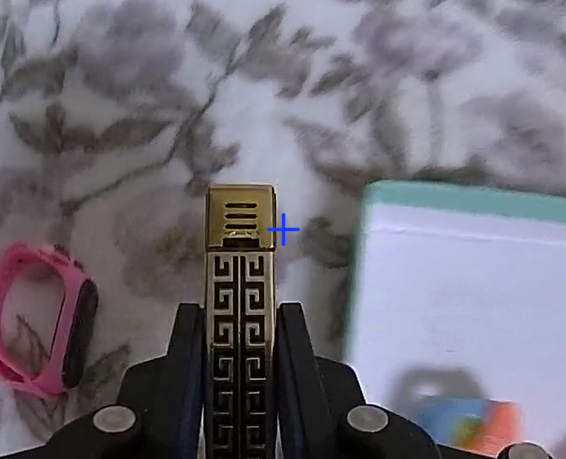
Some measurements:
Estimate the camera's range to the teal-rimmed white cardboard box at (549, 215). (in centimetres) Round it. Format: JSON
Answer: {"estimate_cm": 20}
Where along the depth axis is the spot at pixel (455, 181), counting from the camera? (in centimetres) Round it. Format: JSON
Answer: {"estimate_cm": 23}
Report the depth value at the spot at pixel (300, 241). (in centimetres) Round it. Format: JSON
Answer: {"estimate_cm": 22}
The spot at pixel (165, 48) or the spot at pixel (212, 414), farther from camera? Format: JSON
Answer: {"estimate": "spot at pixel (165, 48)"}
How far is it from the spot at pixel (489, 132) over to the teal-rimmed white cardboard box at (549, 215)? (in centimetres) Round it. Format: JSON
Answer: {"estimate_cm": 6}
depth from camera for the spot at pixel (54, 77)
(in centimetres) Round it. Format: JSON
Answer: {"estimate_cm": 25}
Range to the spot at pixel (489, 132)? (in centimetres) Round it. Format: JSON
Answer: {"estimate_cm": 24}
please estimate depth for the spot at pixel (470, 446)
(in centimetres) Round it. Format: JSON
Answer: {"estimate_cm": 16}
